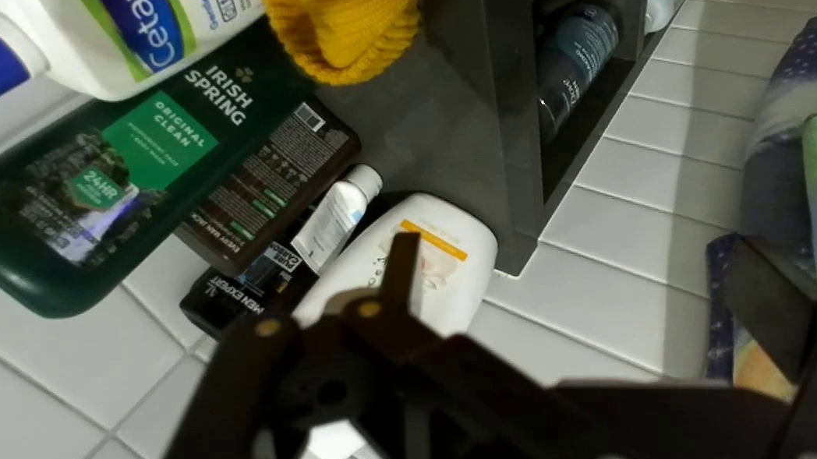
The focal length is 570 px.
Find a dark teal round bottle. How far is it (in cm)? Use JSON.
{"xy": [580, 57], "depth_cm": 55.4}
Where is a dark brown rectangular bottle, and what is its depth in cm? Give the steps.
Position in the image: (276, 185)
Edges: (203, 257), (339, 121)
Span in pixels = sqrt((339 - 203)**2 + (257 - 121)**2) = 192 px
Actual span ~ 14.0 cm
Distance = focal length * actual span / span in pixels = 570 * 14.0 / 192 = 41.6 cm
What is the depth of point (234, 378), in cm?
9.4
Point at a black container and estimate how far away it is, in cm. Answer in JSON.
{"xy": [237, 298], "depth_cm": 41.5}
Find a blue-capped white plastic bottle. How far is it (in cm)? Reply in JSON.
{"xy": [131, 1], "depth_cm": 28.8}
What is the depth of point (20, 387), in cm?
34.8
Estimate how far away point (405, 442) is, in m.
0.099
